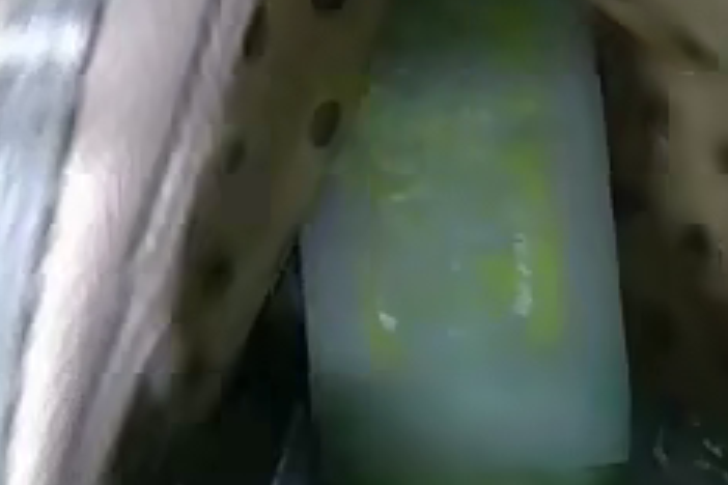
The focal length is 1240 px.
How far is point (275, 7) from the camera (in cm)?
7.1
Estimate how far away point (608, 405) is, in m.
0.084
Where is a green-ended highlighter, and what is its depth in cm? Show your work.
Location: (455, 247)
Opposite edges: (314, 422), (625, 404)
Span in the image = √((625 - 314)² + (422 - 404)²) = 312 px
Actual span ≈ 2.1 cm
Depth = focal length · actual span / span in the image = 1240 · 2.1 / 312 = 8.3 cm
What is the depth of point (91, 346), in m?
0.062
